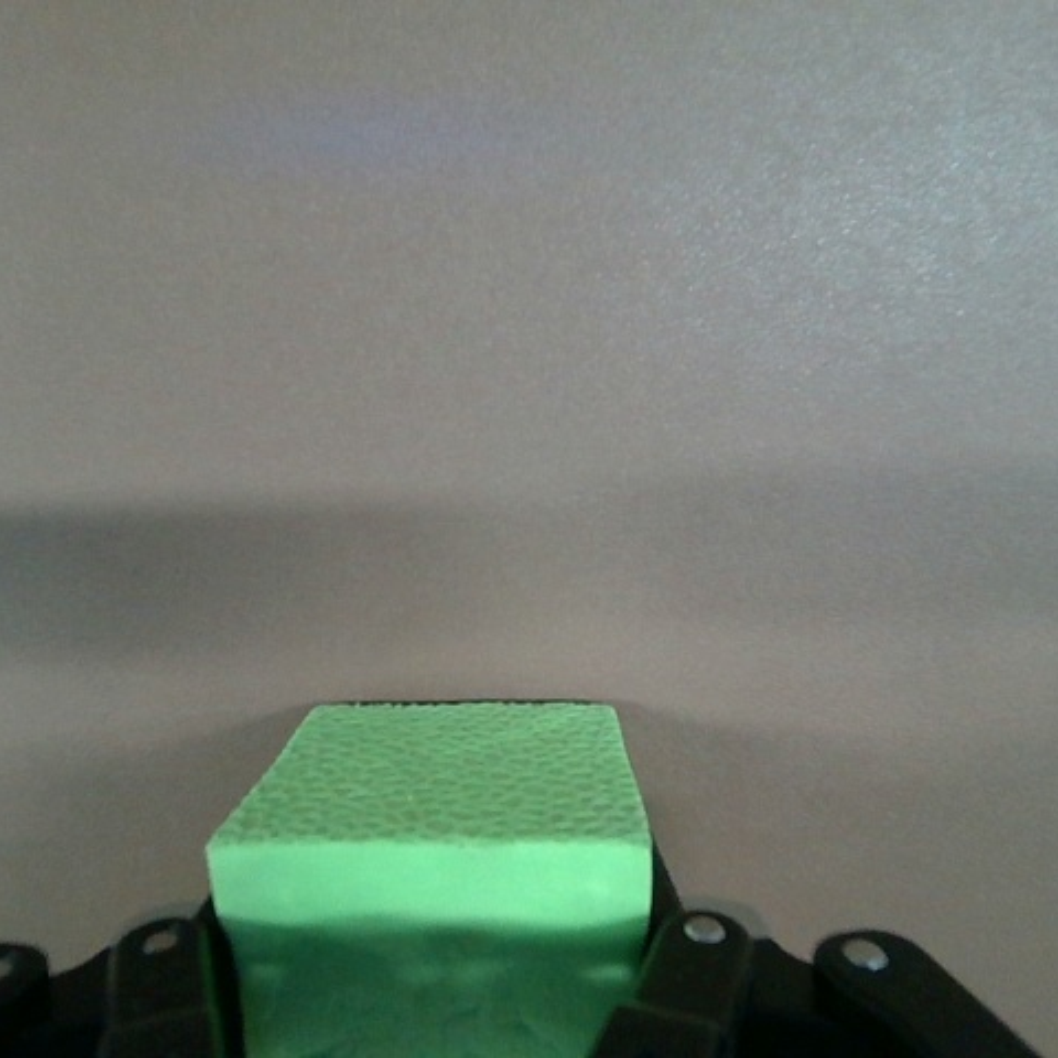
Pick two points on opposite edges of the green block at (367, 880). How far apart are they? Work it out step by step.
Real size ≈ 6.0 cm
Endpoints: (212, 880), (651, 880)
Size in the image = 651 - 212 = 439 px
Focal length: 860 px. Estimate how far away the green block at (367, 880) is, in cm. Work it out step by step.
Depth = focal length * real size / size in the image = 860 * 6.0 / 439 = 11.8 cm
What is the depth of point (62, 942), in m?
0.189
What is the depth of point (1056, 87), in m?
0.156
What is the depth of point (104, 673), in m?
0.178
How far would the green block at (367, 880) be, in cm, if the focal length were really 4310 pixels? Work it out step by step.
Depth = focal length * real size / size in the image = 4310 * 6.0 / 439 = 58.9 cm
